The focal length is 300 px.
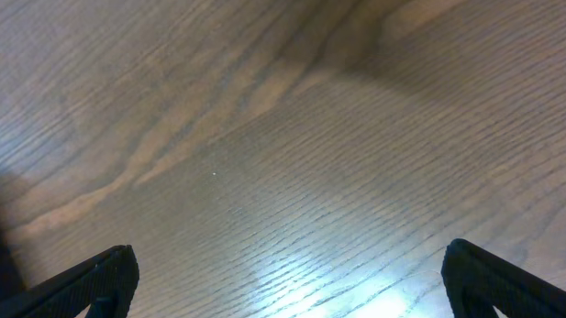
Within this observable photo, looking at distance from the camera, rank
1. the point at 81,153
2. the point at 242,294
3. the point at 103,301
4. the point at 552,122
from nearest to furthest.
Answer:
the point at 103,301
the point at 552,122
the point at 242,294
the point at 81,153

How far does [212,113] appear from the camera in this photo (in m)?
0.230

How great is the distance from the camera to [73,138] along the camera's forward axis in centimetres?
25.9

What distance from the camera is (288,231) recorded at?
0.222 meters

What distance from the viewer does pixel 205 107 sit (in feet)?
0.756

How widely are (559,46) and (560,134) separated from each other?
53mm

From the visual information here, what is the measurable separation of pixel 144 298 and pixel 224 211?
148 millimetres

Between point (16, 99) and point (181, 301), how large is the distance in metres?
0.237

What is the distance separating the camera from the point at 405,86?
19.8 centimetres

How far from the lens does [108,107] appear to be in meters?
0.250

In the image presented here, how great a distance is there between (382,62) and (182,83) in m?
0.150

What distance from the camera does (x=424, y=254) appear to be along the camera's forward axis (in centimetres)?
20.2

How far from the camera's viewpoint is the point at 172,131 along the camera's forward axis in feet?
0.780

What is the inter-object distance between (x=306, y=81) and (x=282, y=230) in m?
0.111

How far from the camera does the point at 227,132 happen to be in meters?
0.228

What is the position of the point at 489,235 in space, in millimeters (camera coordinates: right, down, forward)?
(135, 50, 193)

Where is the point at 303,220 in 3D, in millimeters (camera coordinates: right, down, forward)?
(15, 45, 219)

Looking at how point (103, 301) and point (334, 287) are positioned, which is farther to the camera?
point (334, 287)

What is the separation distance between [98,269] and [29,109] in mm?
280

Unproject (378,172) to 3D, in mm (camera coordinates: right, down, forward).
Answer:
(66, 10, 205)

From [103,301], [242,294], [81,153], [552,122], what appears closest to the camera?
[103,301]

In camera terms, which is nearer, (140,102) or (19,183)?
(140,102)

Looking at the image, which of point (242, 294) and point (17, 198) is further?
point (17, 198)
